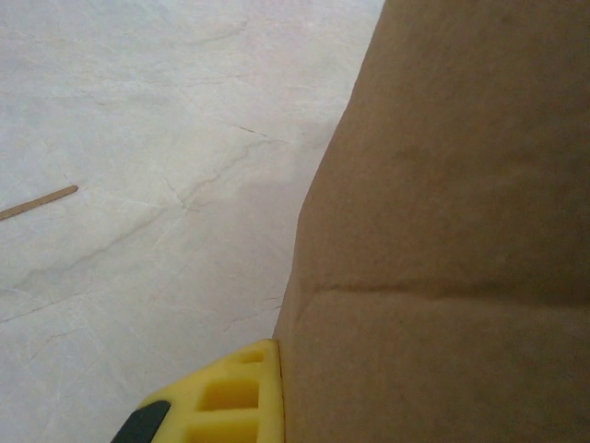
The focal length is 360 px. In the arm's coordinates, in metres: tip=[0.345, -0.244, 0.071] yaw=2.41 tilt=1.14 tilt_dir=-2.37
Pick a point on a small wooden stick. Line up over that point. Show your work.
Small wooden stick: pixel (17, 209)
Spot straight below the gripper: (292, 359)
Offset right in the image ≈ -0.124 m
Offset up in the image ≈ 0.081 m
Image right, in the arm's axes = (cos(yaw), sin(yaw)) = (cos(2.41), sin(2.41)) = (-0.744, 0.668)
Image up, in the arm's axes = (-sin(yaw), cos(yaw)) = (-0.668, -0.744)
Move = offset right × image right + offset up × image up = -0.124 × (-0.744, 0.668) + 0.081 × (-0.668, -0.744) = (0.038, -0.143) m
Goal = tip + move = (0.345, -0.244) + (0.038, -0.143) = (0.383, -0.387) m
Distance to move = √(0.038² + (-0.143)²) = 0.148 m
Lined up already (within 0.02 m)? 0.148 ≥ 0.02, so no
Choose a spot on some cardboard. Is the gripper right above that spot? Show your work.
Cardboard: pixel (433, 323)
Spot straight below the gripper: (292, 359)
Offset right in the image ≈ 0.013 m
Offset up in the image ≈ -0.010 m (as if seen from straight overhead; perspective puts the point's pixel above the landing spot)
Image right, in the arm's axes = (cos(yaw), sin(yaw)) = (cos(2.41), sin(2.41)) = (-0.744, 0.668)
Image up, in the arm's axes = (-sin(yaw), cos(yaw)) = (-0.668, -0.744)
Move = offset right × image right + offset up × image up = 0.013 × (-0.744, 0.668) + (-0.010) × (-0.668, -0.744) = (-0.003, 0.016) m
Goal = tip + move = (0.345, -0.244) + (-0.003, 0.016) = (0.342, -0.228) m
Distance to move = √((-0.003)² + 0.016²) = 0.016 m
Lined up (within 0.02 m)? 0.016 < 0.02, so yes
